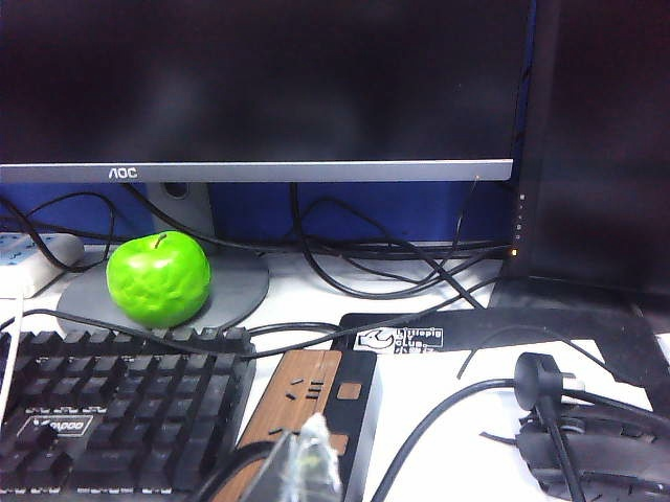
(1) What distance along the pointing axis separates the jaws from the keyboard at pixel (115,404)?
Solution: Roughly 136 mm ahead of the tips.
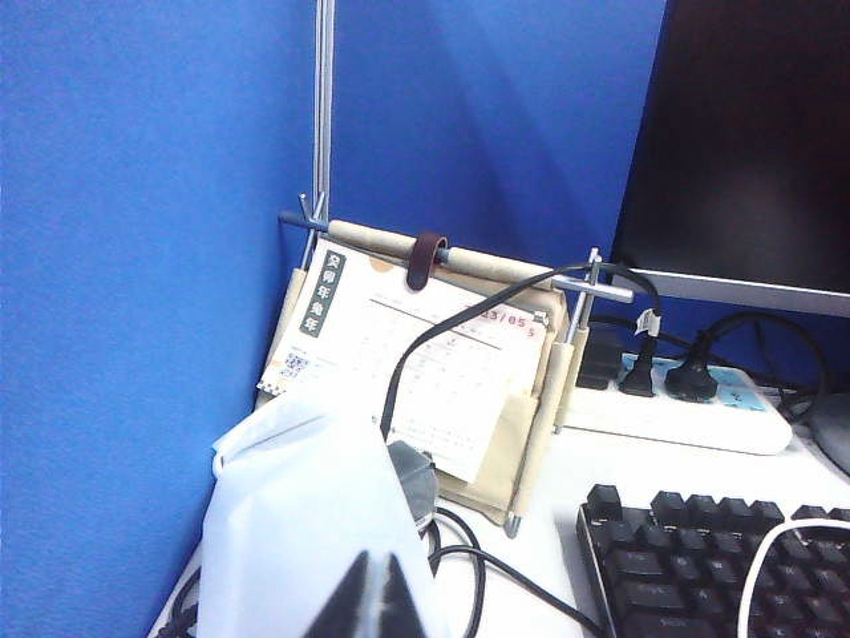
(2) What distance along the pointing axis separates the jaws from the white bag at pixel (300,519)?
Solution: Roughly 134 mm ahead of the tips.
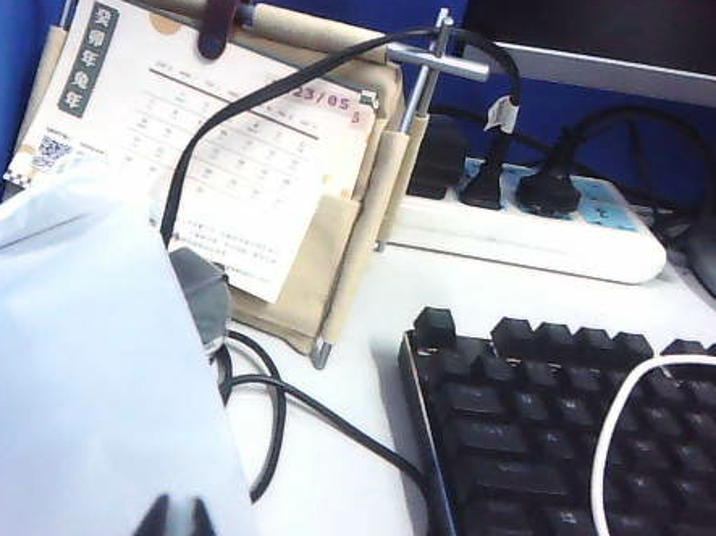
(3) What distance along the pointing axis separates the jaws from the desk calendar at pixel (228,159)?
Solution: Roughly 271 mm ahead of the tips.
